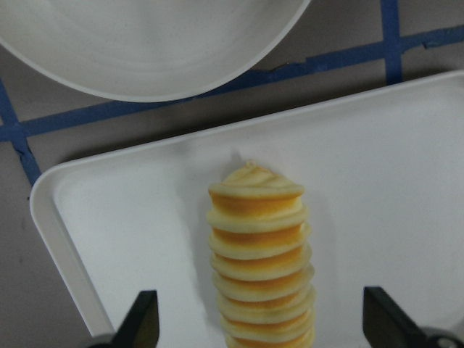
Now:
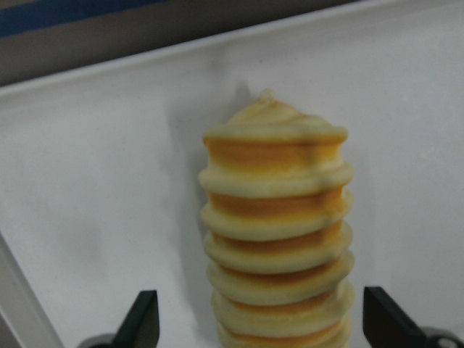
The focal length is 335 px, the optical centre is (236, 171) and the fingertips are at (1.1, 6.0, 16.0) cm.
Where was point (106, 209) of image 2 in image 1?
[144, 232]
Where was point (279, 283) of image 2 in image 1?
[258, 287]
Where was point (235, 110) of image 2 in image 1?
[230, 171]
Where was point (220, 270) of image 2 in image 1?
[220, 277]
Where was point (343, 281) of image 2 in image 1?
[306, 287]
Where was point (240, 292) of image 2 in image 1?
[233, 292]
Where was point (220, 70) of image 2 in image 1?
[221, 144]
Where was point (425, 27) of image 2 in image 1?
[365, 115]
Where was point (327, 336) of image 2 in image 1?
[294, 324]
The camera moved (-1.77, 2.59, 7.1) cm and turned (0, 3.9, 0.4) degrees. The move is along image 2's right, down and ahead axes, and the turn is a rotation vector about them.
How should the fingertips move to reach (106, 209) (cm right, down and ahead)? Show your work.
In image 1: (144, 232)
Lens distortion: small
With the camera's turn undone = (144, 232) rotated by (0, -3.9, -0.4) degrees = (119, 234)
Shift in y = 234 - 209 = 25 px
Pixels from centre = 234 - 171 = 63 px
Depth = (focal length × move down - pixels from centre × move ahead) / shift = (335 × 2.59 - 63 × 7.1) / 25 = (867.65 - 447.3) / 25 = 420.35 / 25 = 16.8 cm
Right of the camera = (x - centre x) × depth / focal length = (106 - 236) × 16.8 / 335 = -6.5 cm
Down from the camera = (y - centre y) × depth / focal length = (209 - 171) × 16.8 / 335 = 1.9 cm
From the fingertips = (right, down, depth) - fingertips = (-6.5, 1.9, 16.8) - (1.1, 6.0, 16.0) = (-7.6, -4.1, 0.8) cm
Would closing now pinch that exact spot? no
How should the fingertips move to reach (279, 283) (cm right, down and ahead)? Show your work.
In image 1: (258, 287)
Lens distortion: small
With the camera's turn undone = (258, 287) rotated by (0, -3.9, -0.4) degrees = (236, 287)
Shift in x = 236 - 279 = -43 px
Pixels from centre = 236 - 236 = 0 px
Depth = (focal length × move right - pixels from centre × move ahead) / shift = (335 × (-1.77) - 0 × 7.1) / (-43) = (-592.95 - 0) / (-43) = -592.95 / (-43) = 13.8 cm
Right of the camera = (x - centre x) × depth / focal length = (279 - 236) × 13.8 / 335 = 1.8 cm
Down from the camera = (y - centre y) × depth / focal length = (283 - 171) × 13.8 / 335 = 4.6 cm
From the fingertips = (right, down, depth) - fingertips = (1.8, 4.6, 13.8) - (1.1, 6.0, 16.0) = (0.7, -1.4, -2.2) cm
Would closing now pinch that exact spot? maybe
